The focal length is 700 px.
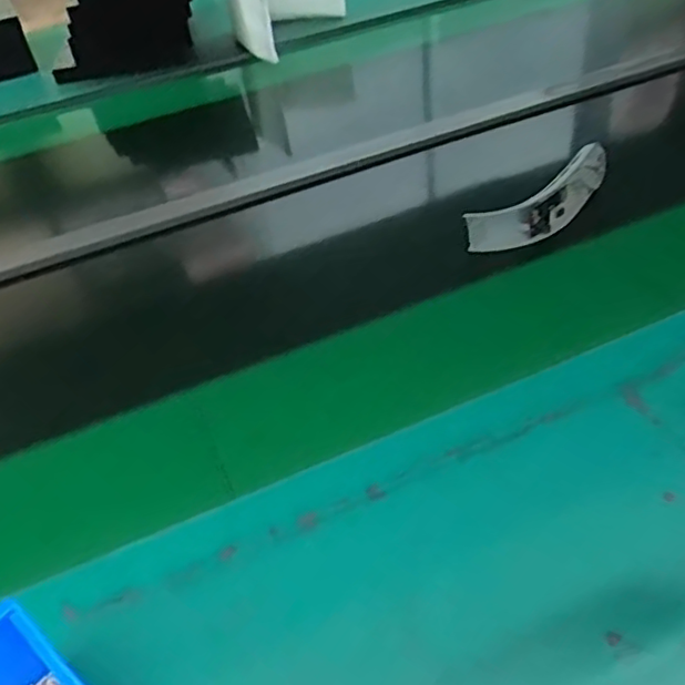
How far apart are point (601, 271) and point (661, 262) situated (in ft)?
0.228

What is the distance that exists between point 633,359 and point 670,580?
19.2cm

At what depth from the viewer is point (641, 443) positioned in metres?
0.510

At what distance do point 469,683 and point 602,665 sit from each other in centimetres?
7.9

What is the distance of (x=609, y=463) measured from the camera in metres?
0.502

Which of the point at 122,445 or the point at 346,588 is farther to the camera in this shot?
the point at 122,445

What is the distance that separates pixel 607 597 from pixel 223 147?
102.1cm

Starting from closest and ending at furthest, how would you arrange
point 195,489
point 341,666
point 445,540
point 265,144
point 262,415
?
1. point 341,666
2. point 445,540
3. point 195,489
4. point 262,415
5. point 265,144

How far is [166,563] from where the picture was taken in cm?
47.5

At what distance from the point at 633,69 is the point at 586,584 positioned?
86.7 centimetres

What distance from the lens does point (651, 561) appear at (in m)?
0.456

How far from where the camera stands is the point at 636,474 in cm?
49.4

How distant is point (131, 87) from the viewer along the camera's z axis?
110.0 cm

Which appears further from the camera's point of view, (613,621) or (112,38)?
(112,38)

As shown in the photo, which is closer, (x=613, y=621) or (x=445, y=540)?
(x=613, y=621)

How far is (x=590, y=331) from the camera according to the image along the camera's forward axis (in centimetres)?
91.0

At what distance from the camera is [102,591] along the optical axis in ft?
1.524

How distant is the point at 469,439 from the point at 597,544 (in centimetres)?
11.4

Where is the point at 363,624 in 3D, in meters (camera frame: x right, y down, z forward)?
(0.013, 0.176, 0.439)

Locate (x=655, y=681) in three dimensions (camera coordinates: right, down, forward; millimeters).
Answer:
(180, 194, 404)

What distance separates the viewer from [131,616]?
0.448 metres

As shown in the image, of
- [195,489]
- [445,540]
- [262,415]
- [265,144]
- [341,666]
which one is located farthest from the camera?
[265,144]

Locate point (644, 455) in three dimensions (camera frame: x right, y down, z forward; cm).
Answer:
(21.6, 8.0, 50.2)
